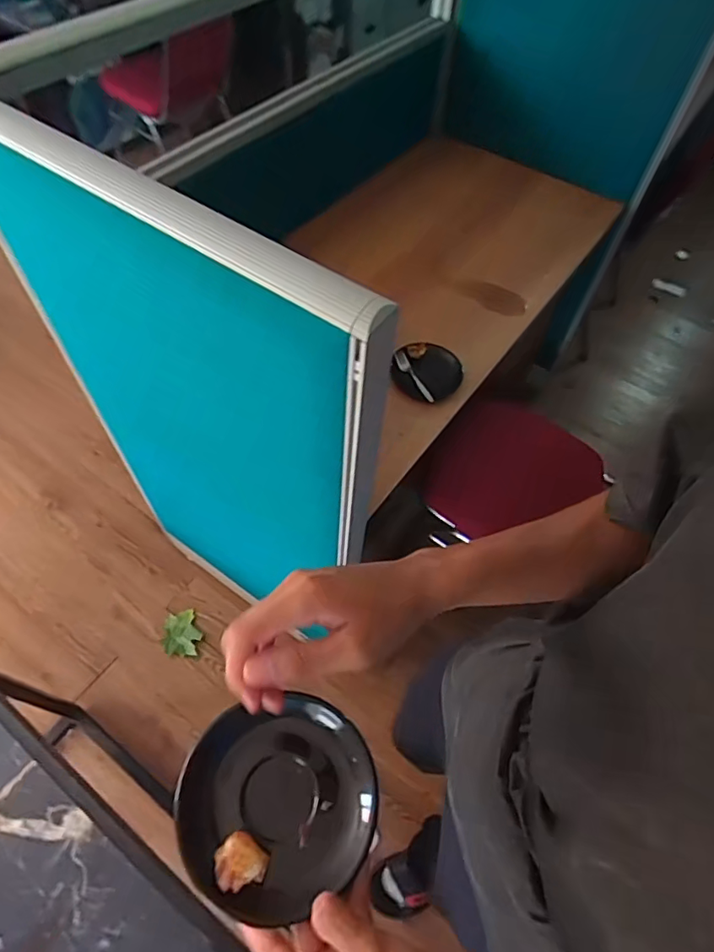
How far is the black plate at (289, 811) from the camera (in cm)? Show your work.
Endpoints: (286, 692), (285, 928)
True size ≈ 16.8 cm
Apparent size = √((286 - 285)² + (928 - 692)²) = 236 px
Focal length ≈ 530 px
Distance from the camera = focal length × true size / apparent size = 530 × 16.8 / 236 = 37.7 cm
